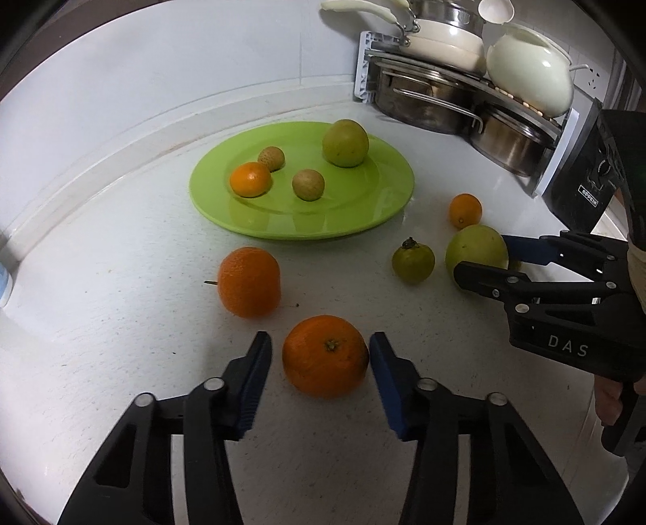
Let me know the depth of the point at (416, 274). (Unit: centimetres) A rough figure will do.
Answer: Approximately 16 centimetres.
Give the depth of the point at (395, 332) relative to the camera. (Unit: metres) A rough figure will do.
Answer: It's about 0.15 metres away.
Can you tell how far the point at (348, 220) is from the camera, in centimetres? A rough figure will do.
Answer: Looks like 18 centimetres.
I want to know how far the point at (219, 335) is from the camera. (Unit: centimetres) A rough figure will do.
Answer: Approximately 14 centimetres.
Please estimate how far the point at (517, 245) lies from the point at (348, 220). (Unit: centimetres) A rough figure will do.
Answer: Roughly 14 centimetres in a straight line.
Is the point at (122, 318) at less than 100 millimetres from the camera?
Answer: no
